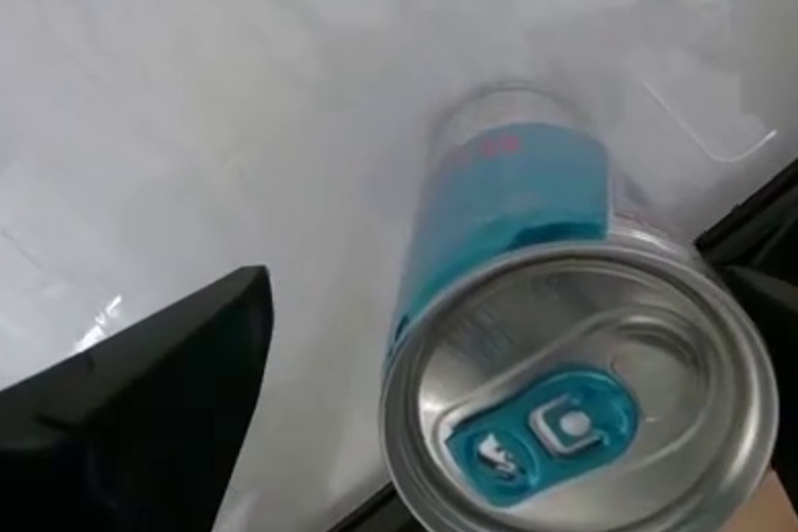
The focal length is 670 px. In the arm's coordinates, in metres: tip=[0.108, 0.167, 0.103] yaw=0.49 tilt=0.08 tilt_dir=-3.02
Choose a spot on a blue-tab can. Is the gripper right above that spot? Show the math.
Blue-tab can: pixel (578, 397)
Spot straight below the gripper: (502, 300)
Gap right in the image: about 0.010 m
Gap up in the image: about -0.002 m
Image right, in the arm's axes = (cos(yaw), sin(yaw)) = (cos(0.49), sin(0.49)) = (0.882, 0.471)
Image up, in the arm's axes = (-sin(yaw), cos(yaw)) = (-0.471, 0.882)
Move = gap right * image right + gap up * image up = 0.010 * (0.882, 0.471) + (-0.002) * (-0.471, 0.882) = (0.010, 0.003) m
Goal = tip + move = (0.108, 0.167) + (0.010, 0.003) = (0.118, 0.170) m
Length of the move = sqrt(0.010^2 + 0.003^2) = 0.010 m
Lined up (within 0.02 m)? 0.010 < 0.02, so yes
